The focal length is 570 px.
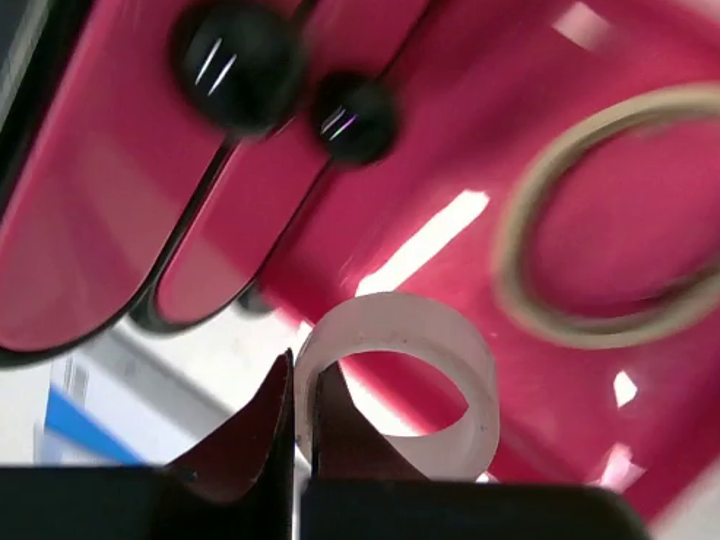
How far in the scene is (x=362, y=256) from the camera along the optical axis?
24.9 centimetres

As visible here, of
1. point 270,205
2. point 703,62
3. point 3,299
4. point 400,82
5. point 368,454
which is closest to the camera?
point 368,454

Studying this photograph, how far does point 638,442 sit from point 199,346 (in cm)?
21.2

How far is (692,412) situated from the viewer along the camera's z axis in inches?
8.34

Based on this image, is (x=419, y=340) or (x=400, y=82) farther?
(x=400, y=82)

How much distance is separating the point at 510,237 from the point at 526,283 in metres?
0.019

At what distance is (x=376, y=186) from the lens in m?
0.244

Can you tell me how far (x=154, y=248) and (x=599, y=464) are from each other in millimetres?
187

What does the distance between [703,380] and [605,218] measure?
6.9 centimetres

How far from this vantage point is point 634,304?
213 millimetres

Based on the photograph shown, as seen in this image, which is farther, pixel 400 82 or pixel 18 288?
pixel 400 82

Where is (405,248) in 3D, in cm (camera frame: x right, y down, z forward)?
(1.9, -0.9, 24.3)

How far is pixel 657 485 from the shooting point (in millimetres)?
215

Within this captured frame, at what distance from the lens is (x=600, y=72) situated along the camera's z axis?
21.1cm

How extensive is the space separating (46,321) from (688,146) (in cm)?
21.4

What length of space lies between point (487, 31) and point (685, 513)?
0.199 m

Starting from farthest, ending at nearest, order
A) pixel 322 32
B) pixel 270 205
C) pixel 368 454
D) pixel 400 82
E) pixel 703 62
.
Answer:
pixel 400 82
pixel 703 62
pixel 270 205
pixel 322 32
pixel 368 454

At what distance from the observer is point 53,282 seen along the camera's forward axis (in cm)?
12.8

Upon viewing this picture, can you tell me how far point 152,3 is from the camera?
0.325ft

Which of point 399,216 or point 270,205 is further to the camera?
point 399,216

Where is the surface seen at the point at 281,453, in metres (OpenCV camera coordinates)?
(-0.012, 0.027, 0.084)

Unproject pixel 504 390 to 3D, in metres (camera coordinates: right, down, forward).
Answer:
(0.059, 0.050, 0.236)

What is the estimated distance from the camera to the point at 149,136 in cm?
12.1
